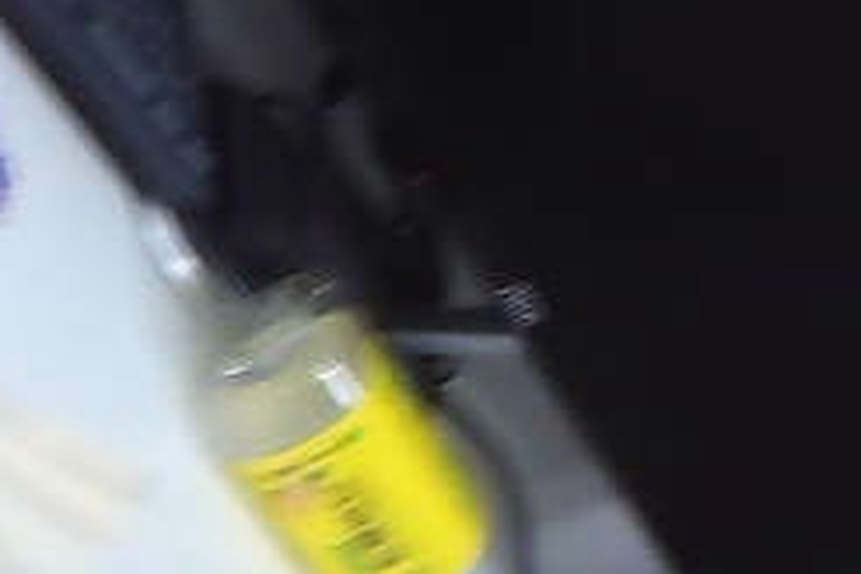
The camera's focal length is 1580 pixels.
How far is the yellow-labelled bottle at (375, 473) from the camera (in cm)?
53.5
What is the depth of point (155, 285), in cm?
53.5
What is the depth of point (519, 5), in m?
0.56
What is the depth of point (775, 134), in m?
0.59
